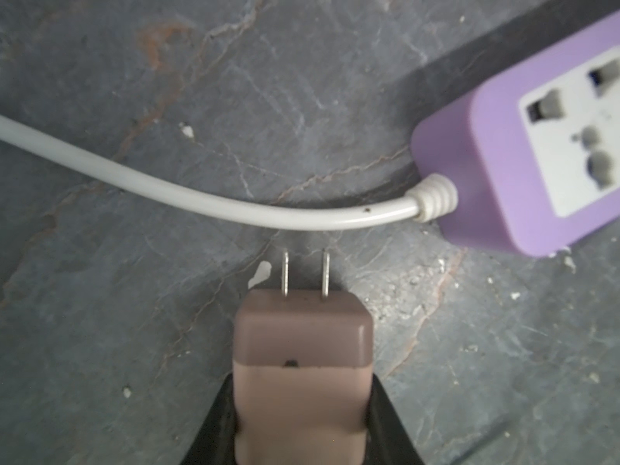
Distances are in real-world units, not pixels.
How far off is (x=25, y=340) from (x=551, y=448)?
21.5 centimetres

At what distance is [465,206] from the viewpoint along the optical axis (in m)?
0.08

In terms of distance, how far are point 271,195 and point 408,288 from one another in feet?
0.21

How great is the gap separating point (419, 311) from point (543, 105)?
7.2cm

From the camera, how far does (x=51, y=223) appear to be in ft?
0.29

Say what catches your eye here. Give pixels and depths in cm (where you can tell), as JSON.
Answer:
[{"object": "white cord", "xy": [173, 193]}, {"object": "dusty-pink plug", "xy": [300, 362], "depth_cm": 7.3}]

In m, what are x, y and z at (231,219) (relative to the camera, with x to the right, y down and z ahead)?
(-0.027, -0.004, 0.088)

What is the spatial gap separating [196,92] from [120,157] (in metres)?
0.03

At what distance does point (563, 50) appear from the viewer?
7.2 centimetres

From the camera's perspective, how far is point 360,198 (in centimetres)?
9.9

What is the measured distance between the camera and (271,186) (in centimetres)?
9.5

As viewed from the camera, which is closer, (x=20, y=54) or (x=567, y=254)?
(x=20, y=54)

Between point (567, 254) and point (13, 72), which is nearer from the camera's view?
point (13, 72)

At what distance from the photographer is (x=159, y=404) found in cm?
9.5

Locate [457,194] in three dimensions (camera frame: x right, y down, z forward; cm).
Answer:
(4.7, -1.1, 8.5)

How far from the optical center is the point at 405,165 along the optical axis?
100 millimetres

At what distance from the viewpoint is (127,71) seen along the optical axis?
0.286 feet
